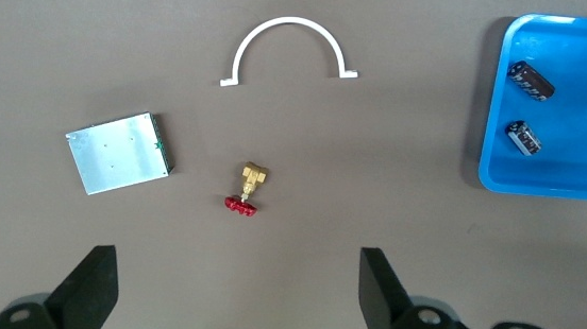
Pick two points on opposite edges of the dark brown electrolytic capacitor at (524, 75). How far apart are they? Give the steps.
Physical size ~ 6.8 cm
Edge pixels: (512, 64), (548, 97)
Apparent size = sqrt((548 - 512)**2 + (97 - 64)**2) = 49 px
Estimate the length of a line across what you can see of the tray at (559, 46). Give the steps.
Physical size ~ 26.4 cm
Edge pixels: (538, 194), (551, 16)
Apparent size = sqrt((551 - 538)**2 + (194 - 16)**2) = 178 px
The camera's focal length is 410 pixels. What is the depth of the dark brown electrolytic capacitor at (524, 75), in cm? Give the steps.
Depth = focal length * physical size / apparent size = 410 * 6.8 / 49 = 56.9 cm
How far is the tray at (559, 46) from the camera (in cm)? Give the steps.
Depth = focal length * physical size / apparent size = 410 * 26.4 / 178 = 60.8 cm
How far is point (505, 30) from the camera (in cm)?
57.9
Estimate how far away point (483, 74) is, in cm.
61.4
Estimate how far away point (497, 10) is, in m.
0.596
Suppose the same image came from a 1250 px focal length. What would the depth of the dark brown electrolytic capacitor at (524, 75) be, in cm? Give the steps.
Depth = focal length * physical size / apparent size = 1250 * 6.8 / 49 = 173.5 cm
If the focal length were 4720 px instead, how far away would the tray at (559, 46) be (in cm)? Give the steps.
Depth = focal length * physical size / apparent size = 4720 * 26.4 / 178 = 700.0 cm
